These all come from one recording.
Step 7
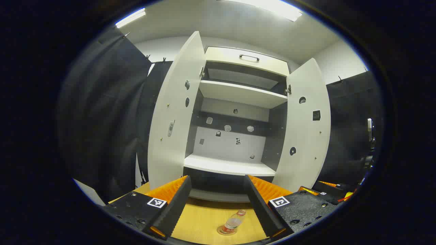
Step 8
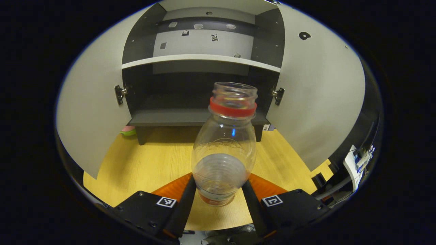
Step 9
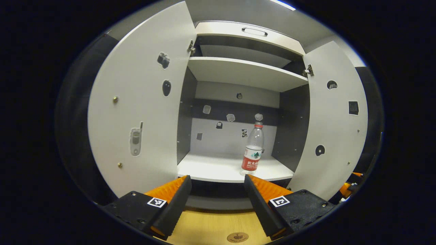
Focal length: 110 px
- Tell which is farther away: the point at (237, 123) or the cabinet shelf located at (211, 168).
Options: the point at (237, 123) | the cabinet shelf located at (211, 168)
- the point at (237, 123)
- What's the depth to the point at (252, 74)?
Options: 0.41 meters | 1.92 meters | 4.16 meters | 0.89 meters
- 0.41 meters
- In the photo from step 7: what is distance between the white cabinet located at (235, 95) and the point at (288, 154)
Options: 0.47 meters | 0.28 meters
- 0.47 meters
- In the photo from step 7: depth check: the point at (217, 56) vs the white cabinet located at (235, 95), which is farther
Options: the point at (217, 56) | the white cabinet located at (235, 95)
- the white cabinet located at (235, 95)
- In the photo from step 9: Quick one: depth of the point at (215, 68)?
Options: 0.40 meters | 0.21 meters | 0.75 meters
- 0.40 meters
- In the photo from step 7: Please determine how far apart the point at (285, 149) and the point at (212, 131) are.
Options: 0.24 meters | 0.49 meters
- 0.49 meters
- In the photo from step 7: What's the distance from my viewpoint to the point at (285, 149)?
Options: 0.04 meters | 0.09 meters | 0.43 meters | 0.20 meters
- 0.43 meters
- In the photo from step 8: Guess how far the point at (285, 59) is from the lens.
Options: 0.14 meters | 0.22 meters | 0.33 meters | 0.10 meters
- 0.22 meters
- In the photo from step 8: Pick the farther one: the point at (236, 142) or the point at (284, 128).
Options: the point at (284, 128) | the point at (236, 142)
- the point at (284, 128)
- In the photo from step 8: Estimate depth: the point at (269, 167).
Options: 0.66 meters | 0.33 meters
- 0.33 meters
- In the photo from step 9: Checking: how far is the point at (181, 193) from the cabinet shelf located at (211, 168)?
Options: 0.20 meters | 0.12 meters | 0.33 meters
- 0.33 meters
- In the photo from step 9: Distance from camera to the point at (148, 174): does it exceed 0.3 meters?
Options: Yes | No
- No
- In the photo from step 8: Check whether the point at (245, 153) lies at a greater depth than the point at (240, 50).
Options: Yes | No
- No
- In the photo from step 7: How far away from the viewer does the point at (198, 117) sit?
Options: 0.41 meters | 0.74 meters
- 0.74 meters
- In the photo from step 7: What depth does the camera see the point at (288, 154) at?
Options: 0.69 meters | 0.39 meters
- 0.39 meters
